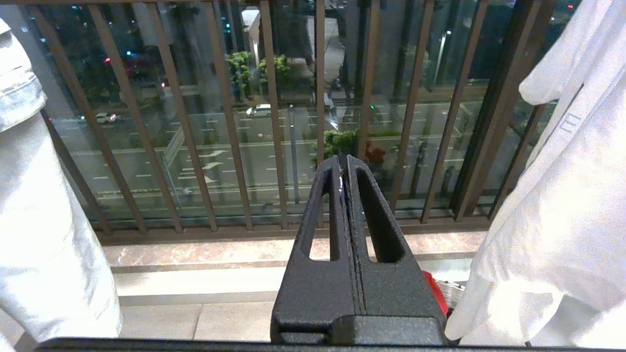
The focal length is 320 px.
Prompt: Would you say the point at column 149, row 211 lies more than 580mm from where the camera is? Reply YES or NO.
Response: YES.

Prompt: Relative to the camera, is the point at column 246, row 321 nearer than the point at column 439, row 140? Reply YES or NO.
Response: NO.

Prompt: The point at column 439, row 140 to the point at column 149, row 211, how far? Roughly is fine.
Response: I'd say 1019mm.

